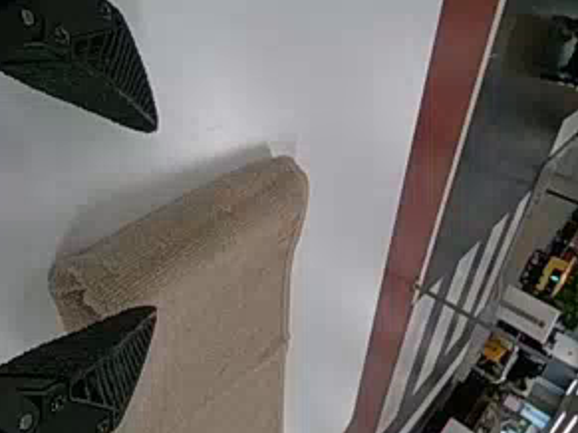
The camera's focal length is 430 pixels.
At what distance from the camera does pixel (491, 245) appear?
approximately 5.414 metres

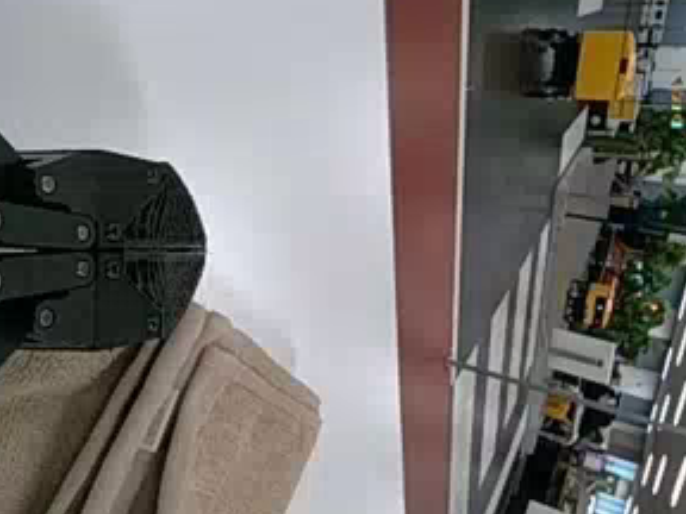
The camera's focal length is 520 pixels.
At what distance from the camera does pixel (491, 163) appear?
approximately 3.757 metres

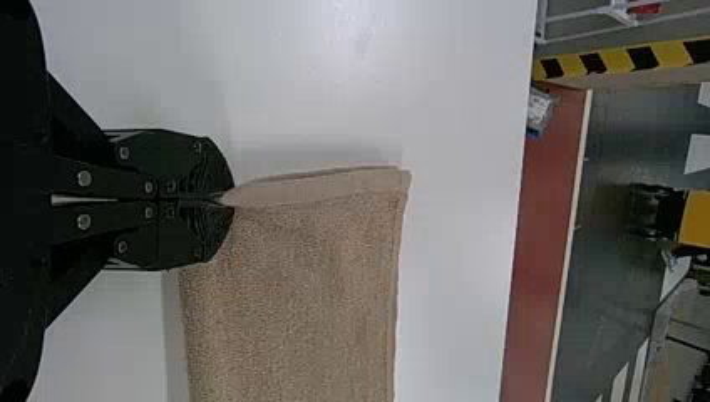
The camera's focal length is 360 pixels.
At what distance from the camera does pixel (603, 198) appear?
approximately 3.122 metres

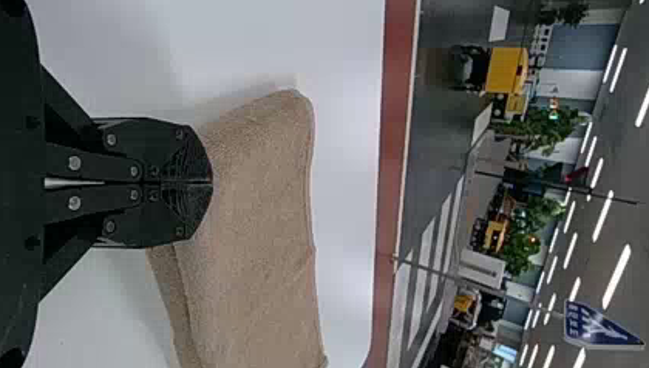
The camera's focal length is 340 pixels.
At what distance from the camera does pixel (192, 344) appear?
approximately 0.277 metres

